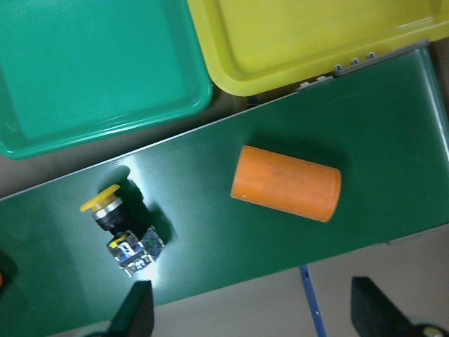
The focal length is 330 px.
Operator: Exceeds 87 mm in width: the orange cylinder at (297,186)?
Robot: No.
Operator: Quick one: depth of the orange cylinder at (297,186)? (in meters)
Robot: 0.249
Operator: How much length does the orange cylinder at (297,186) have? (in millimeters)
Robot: 80
